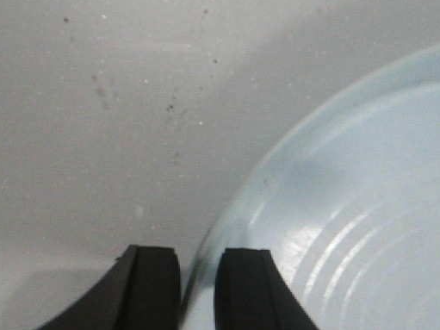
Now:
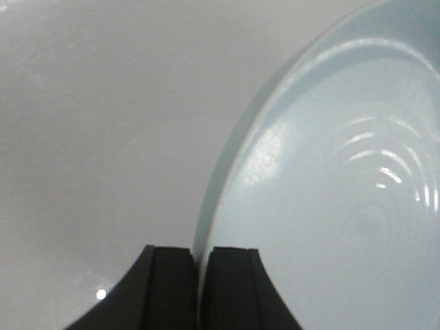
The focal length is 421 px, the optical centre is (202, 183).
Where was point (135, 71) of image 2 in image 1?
out of view
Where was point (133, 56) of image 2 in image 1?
out of view
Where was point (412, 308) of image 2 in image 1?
out of view
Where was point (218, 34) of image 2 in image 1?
out of view
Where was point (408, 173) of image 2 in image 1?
out of view
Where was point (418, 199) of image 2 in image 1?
out of view
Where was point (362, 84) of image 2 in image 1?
out of view
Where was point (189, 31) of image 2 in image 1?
out of view
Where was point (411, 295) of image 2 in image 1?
out of view
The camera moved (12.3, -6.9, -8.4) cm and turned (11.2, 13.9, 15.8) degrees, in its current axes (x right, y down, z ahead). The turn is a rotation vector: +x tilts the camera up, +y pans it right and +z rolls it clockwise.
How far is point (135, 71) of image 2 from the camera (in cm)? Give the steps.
Match in image 1: out of view, so can't triangulate
Depth ≈ 24.6 cm
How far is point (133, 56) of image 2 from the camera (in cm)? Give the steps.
Match in image 1: out of view, so can't triangulate
Depth ≈ 24.6 cm
